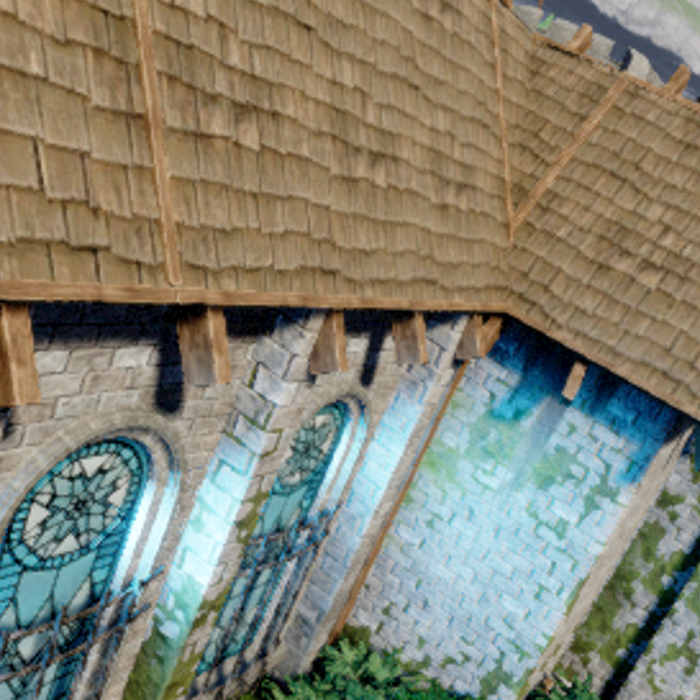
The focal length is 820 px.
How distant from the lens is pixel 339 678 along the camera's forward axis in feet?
35.3

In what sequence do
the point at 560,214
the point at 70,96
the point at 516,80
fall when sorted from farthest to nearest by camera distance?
the point at 516,80, the point at 560,214, the point at 70,96

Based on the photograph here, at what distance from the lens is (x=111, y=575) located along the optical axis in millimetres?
7359

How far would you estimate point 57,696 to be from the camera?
7600mm

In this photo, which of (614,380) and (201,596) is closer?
(201,596)

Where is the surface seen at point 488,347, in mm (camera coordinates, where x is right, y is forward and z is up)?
(1754, 10097, -4)

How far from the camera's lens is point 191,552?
25.4 feet

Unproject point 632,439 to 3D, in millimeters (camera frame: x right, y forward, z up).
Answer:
(3471, 9606, -1115)

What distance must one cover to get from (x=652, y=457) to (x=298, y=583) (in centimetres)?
469

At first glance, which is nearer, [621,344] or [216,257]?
[216,257]

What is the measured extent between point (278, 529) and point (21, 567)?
352 centimetres

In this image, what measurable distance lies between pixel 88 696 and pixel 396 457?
13.7 ft

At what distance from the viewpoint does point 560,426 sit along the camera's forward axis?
1009 cm

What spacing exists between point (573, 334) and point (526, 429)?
148 cm

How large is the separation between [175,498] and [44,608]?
132 cm

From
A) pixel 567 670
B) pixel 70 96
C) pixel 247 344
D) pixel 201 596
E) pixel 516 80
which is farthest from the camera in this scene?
pixel 567 670

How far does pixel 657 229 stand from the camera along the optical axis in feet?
32.6

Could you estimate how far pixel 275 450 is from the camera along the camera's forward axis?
747 cm

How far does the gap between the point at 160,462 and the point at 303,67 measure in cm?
335

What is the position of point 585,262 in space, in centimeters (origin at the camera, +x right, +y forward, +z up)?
(294, 997, 104)

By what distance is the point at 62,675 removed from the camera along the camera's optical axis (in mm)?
7506

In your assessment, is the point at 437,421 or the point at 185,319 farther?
the point at 437,421

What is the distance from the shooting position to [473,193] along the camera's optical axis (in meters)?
9.46
